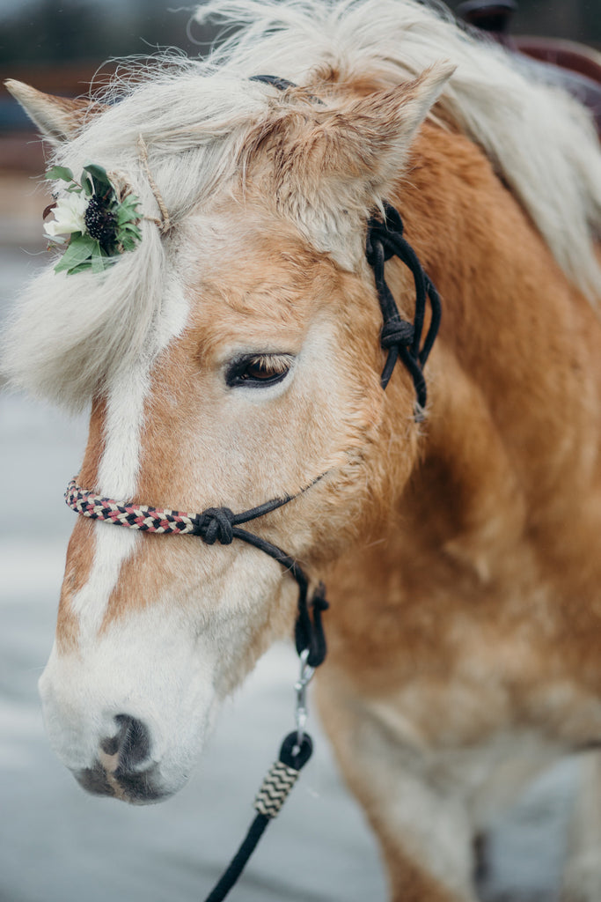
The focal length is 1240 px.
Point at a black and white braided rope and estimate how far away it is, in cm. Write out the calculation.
Pixel: (274, 789)
Opposite edges: (261, 814), (288, 765)
Size in pixels = √((288 - 261)² + (814 - 765)²) = 56 px
True size ≈ 4.3 cm
Distance from the camera = focal length × true size / size in pixels = 1240 × 4.3 / 56 = 95.2 cm
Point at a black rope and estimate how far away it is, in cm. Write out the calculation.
Pixel: (393, 325)
Opposite edges: (384, 203), (421, 417)
Size in pixels = √((421 - 384)² + (417 - 203)²) = 217 px
True size ≈ 15.0 cm
Distance from the camera = focal length × true size / size in pixels = 1240 × 15.0 / 217 = 85.7 cm
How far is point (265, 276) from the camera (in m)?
0.797
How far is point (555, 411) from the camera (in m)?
0.977
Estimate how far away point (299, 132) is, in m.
0.828
